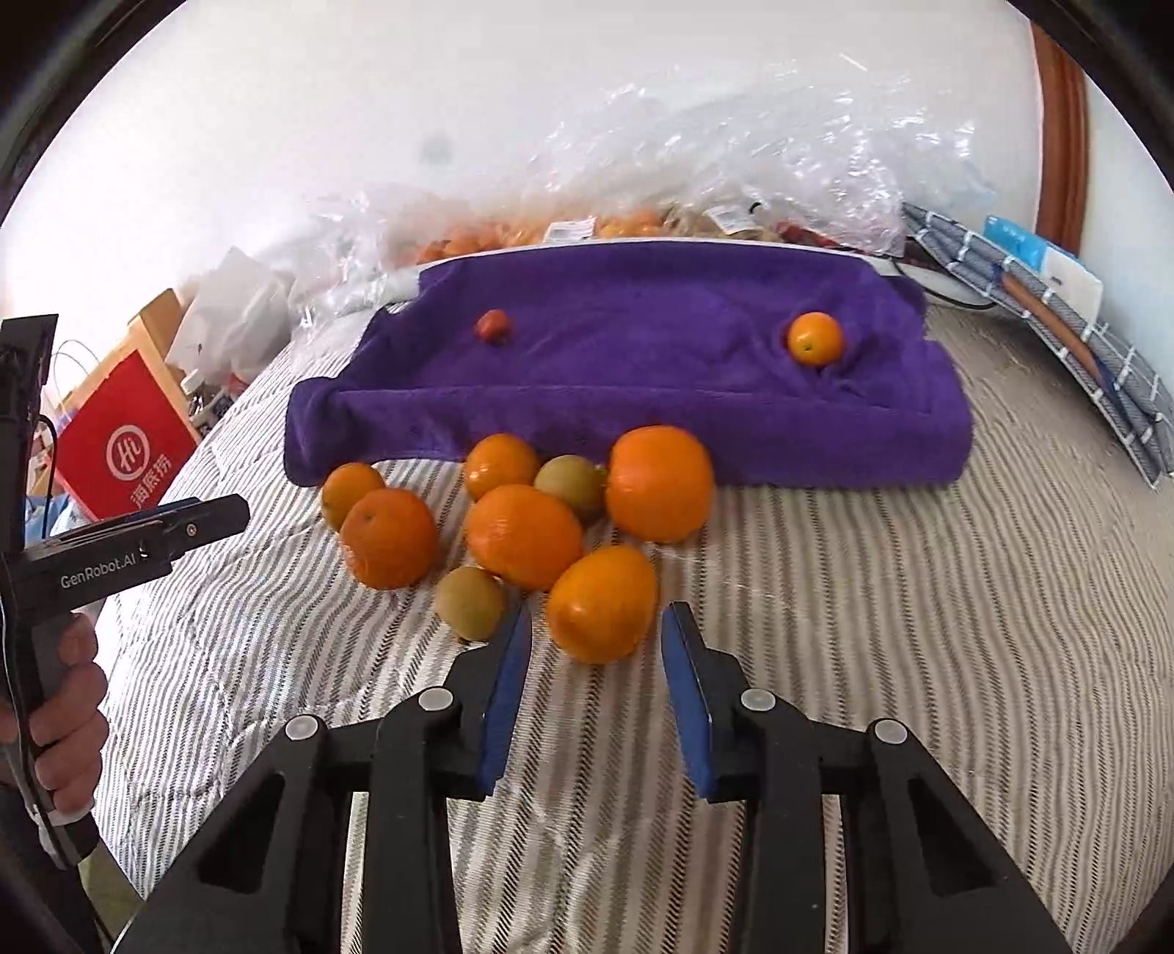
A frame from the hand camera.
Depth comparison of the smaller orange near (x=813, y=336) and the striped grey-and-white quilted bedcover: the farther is the smaller orange.
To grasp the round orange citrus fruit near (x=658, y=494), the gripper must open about 4 centimeters.
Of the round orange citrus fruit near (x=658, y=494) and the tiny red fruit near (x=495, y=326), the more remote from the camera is the tiny red fruit.
